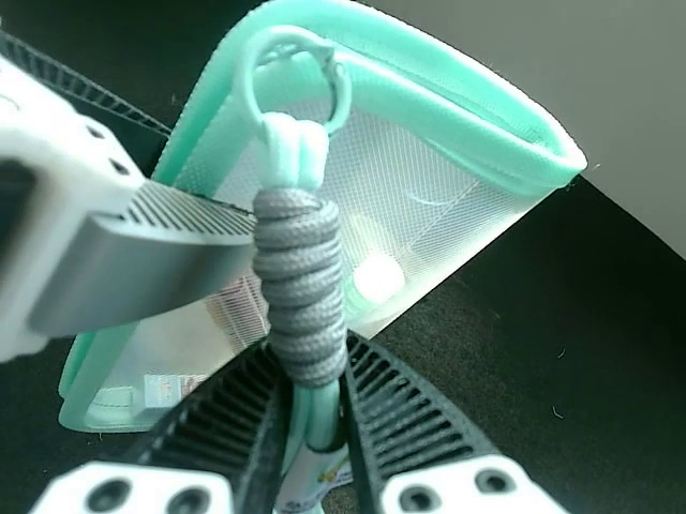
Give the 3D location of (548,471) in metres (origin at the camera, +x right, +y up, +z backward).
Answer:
(0.131, -0.138, -0.305)

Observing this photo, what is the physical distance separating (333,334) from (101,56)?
1.276 feet

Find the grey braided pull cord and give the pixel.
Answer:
(302, 288)

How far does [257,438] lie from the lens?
0.091 m

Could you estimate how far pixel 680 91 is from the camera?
1.044 ft

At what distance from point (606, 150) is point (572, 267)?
0.311 ft

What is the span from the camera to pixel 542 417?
0.321 meters

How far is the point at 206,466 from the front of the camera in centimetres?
8.3

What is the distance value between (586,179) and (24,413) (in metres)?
0.455

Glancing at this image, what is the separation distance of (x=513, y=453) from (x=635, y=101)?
0.837 ft

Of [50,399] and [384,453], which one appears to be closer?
[384,453]

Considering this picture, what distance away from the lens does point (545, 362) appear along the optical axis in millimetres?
341

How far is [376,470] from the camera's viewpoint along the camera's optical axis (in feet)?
0.269

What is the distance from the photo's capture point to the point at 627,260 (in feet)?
1.317

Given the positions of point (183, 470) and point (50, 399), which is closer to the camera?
point (183, 470)

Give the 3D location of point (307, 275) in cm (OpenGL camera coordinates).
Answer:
(-0.6, -0.5, -9.8)

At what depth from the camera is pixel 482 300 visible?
13.96 inches

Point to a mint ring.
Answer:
(292, 76)
